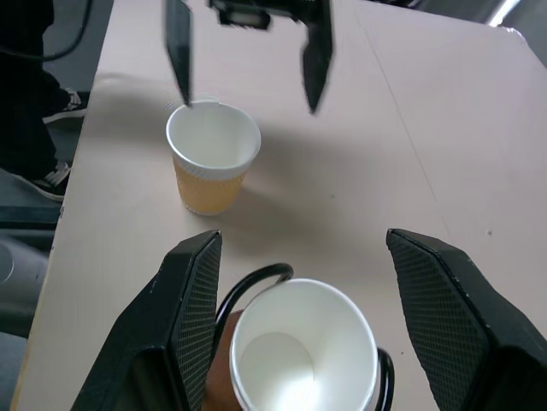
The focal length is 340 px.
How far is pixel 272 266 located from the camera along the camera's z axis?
184 mm

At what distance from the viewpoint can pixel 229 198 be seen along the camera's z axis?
0.308 metres

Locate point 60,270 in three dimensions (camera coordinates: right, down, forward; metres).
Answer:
(-0.168, 0.052, 0.269)

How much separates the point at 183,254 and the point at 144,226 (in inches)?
9.62

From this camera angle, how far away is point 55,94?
1.112 meters

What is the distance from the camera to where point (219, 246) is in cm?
10.1

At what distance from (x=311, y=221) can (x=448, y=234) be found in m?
0.166

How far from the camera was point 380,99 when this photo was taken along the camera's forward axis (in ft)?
1.592

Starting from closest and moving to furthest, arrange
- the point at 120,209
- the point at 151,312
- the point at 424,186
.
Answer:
the point at 151,312
the point at 120,209
the point at 424,186

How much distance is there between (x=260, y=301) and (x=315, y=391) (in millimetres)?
115

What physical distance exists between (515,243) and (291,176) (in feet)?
0.930

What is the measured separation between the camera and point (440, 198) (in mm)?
410

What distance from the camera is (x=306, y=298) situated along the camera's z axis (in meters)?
0.202

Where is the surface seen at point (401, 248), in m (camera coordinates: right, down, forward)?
(0.037, 0.012, 0.095)

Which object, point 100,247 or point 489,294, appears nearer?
point 489,294

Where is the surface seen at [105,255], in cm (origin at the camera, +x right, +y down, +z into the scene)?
(-13.9, 4.2, 28.4)

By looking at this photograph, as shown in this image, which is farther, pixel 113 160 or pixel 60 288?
pixel 113 160

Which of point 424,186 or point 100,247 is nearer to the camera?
point 100,247

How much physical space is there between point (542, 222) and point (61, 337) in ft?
1.781

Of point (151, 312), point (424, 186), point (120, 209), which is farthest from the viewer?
point (424, 186)

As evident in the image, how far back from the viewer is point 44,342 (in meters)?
0.243

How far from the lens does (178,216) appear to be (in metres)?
0.318
